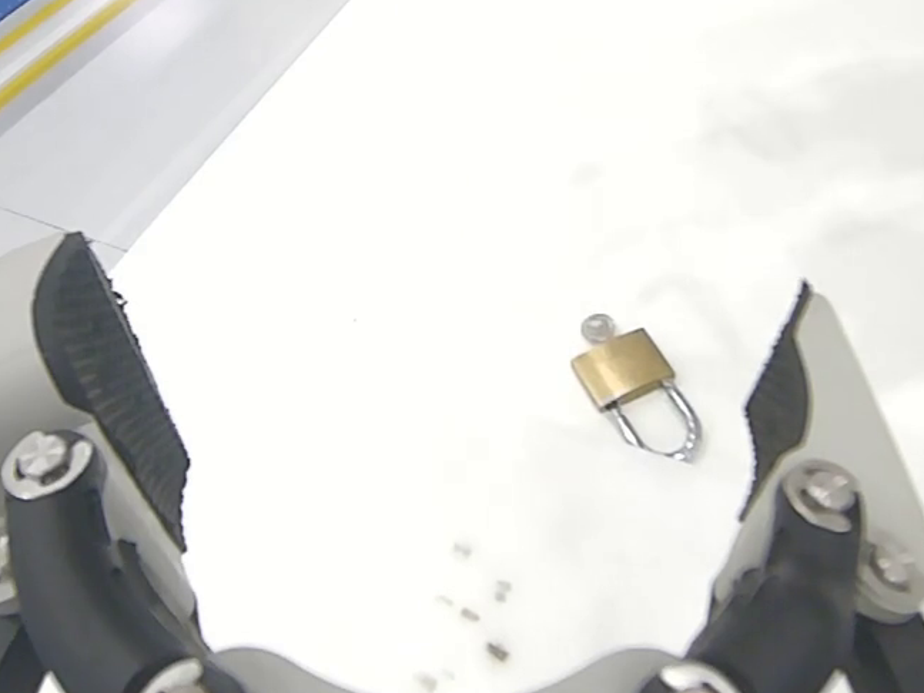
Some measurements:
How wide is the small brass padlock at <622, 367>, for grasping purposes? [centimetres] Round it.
Close to 4 cm.
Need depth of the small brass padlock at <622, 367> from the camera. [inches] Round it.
14 in from the camera.
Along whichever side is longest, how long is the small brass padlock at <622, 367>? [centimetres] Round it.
around 9 cm
